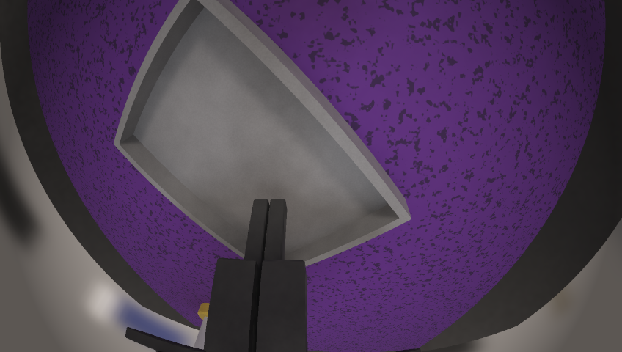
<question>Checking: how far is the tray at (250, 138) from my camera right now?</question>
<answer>116 mm</answer>
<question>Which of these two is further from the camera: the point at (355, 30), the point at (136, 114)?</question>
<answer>the point at (136, 114)</answer>
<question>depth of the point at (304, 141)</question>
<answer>114 mm</answer>
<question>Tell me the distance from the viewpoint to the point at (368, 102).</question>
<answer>101 mm</answer>
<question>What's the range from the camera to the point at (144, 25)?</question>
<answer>82 mm</answer>
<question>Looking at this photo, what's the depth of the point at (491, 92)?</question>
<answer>85 mm</answer>
